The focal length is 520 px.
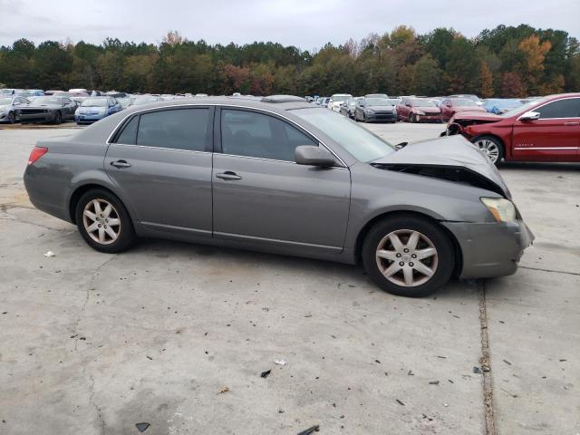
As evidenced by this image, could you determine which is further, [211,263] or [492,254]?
[211,263]

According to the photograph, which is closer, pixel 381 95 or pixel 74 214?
pixel 74 214

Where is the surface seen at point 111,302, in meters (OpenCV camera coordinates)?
(-1.42, 0.68, 4.12)

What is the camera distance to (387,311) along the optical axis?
12.9ft

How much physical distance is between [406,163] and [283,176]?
1037 millimetres

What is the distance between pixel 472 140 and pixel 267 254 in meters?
6.82

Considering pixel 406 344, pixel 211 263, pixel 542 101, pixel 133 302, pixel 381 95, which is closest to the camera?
pixel 406 344

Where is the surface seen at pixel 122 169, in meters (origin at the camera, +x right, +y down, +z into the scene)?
(-1.61, -0.47, 4.96)

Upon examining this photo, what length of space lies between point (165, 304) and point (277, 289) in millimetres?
925

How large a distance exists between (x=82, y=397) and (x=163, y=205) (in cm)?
227

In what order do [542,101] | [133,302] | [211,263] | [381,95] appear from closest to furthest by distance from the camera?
[133,302] < [211,263] < [542,101] < [381,95]

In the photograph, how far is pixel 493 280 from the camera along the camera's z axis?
4.52 m

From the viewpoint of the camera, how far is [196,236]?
4840 mm

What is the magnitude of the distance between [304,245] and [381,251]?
0.66 metres

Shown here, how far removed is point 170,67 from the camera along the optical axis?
79.6m

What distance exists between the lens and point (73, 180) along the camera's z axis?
16.9ft

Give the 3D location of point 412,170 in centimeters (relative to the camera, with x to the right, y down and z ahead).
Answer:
(103, -39, 435)

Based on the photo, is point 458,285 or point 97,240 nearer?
point 458,285

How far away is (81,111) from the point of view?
24406mm

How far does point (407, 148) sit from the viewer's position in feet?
16.9

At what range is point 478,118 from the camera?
10555 millimetres

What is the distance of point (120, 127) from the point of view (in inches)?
203

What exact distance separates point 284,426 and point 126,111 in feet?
12.3
